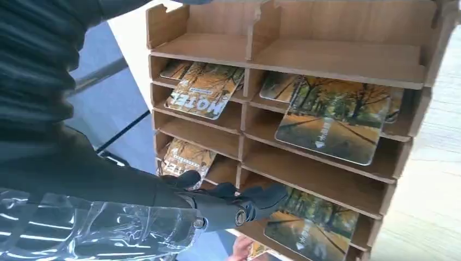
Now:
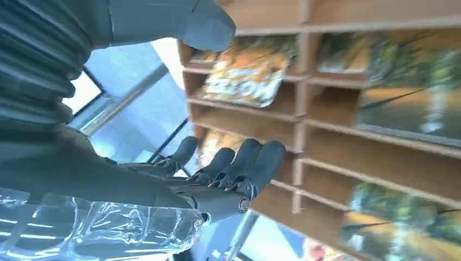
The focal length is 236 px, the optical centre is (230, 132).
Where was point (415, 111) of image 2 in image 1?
[313, 132]
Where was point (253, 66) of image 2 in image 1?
[209, 87]
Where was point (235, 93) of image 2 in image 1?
[193, 107]
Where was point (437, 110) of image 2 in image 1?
[325, 133]
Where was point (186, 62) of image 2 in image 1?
[155, 77]
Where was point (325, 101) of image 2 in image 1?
[261, 121]
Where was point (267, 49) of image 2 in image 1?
[222, 76]
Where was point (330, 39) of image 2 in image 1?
[269, 75]
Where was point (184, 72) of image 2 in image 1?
[152, 84]
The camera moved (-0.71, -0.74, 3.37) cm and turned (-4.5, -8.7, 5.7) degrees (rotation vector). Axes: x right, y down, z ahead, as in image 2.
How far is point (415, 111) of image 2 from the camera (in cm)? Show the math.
In image 1: (313, 132)
Lens distortion: small
With the camera's turn undone = (313, 132) rotated by (4.5, 8.7, -5.7) degrees = (355, 102)
Parallax in x = 355 - 415 = -60 px
Pixels from centre = 355 - 230 = 125 px
Depth = (focal length * move right - pixels from centre * move ahead) / parallax = (236 * (-0.71) - 125 * 3.37) / (-60) = (-167.56 - 421.25) / (-60) = -588.81 / (-60) = 9.8 cm
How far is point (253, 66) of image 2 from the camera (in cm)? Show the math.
In image 1: (209, 87)
Lens distortion: small
With the camera's turn undone = (209, 87) rotated by (4.5, 8.7, -5.7) degrees = (239, 68)
Parallax in x = 239 - 253 = -14 px
Pixels from centre = 239 - 230 = 9 px
Depth = (focal length * move right - pixels from centre * move ahead) / parallax = (236 * (-0.71) - 9 * 3.37) / (-14) = (-167.56 - 30.33) / (-14) = -197.89 / (-14) = 14.1 cm
